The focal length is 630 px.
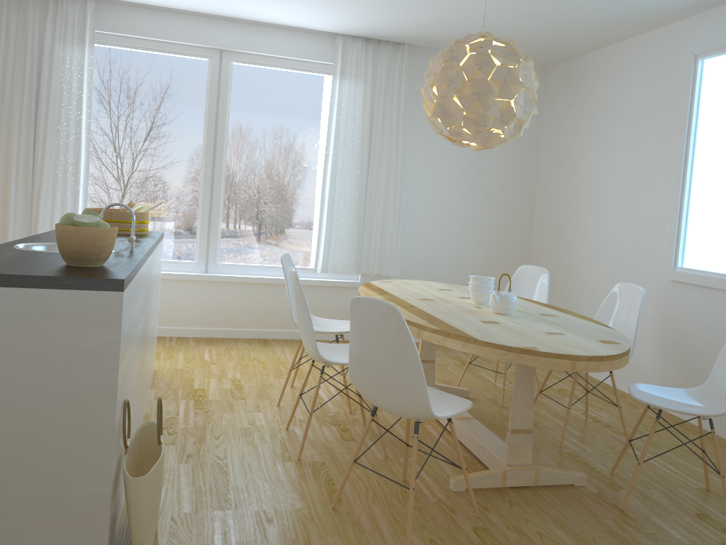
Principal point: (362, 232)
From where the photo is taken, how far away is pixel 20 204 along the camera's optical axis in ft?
16.1

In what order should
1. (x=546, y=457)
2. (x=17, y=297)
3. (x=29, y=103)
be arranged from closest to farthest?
(x=17, y=297) < (x=546, y=457) < (x=29, y=103)

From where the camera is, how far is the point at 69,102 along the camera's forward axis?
4.94 meters

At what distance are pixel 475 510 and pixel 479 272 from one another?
3.60m

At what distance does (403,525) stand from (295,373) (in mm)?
1801

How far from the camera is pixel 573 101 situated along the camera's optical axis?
561cm

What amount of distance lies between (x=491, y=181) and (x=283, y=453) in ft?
12.1

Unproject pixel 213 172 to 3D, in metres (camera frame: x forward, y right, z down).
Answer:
(5.44, -1.30, -0.52)

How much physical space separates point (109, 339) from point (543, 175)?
15.9ft

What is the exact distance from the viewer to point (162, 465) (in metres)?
2.19

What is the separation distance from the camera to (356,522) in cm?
246

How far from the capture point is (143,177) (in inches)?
208

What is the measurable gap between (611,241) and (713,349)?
1.25 meters

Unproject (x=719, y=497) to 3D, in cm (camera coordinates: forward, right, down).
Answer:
(296, 168, 125)

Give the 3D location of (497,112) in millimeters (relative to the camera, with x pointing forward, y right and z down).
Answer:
(3195, 684, -612)

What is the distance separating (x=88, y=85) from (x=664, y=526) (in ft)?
15.9

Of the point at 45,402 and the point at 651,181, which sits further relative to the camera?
the point at 651,181

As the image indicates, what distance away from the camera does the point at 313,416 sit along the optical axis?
3622 mm

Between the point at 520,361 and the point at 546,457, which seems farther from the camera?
the point at 546,457

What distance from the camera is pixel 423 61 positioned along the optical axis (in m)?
5.75

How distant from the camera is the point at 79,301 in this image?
6.34ft

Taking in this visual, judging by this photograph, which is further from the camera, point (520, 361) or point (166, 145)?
point (166, 145)

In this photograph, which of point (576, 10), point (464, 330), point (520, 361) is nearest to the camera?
point (520, 361)
